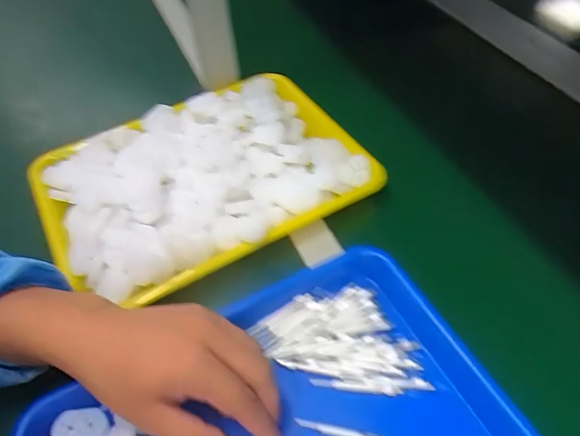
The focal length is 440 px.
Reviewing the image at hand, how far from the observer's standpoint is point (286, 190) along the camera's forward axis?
1.490 feet

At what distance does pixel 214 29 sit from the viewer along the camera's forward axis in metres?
0.540

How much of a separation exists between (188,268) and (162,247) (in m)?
0.033

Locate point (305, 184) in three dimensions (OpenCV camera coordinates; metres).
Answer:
(0.016, -0.035, 0.456)

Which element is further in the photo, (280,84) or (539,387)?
(280,84)

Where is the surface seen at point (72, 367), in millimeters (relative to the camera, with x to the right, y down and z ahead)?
(-148, 102, 300)

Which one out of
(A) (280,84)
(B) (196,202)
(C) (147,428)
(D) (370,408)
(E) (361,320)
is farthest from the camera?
(A) (280,84)

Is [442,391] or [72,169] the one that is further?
[72,169]

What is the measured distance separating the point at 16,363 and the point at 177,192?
20.5 cm

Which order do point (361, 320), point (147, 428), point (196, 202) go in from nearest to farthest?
point (147, 428)
point (361, 320)
point (196, 202)

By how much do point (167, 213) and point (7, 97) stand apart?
0.341 m

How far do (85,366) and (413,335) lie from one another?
0.829 feet

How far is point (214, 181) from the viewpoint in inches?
17.53

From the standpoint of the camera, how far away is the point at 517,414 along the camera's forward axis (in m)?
0.313

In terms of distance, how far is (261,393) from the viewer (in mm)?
303

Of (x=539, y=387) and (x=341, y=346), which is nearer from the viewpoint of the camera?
(x=341, y=346)

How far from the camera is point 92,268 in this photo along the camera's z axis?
15.78 inches

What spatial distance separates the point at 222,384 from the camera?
0.949ft

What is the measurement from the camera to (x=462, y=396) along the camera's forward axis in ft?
1.094

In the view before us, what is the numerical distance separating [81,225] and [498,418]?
39.5 centimetres

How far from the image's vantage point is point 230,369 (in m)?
0.294

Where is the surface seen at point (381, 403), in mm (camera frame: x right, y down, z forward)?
(70, 143, 339)
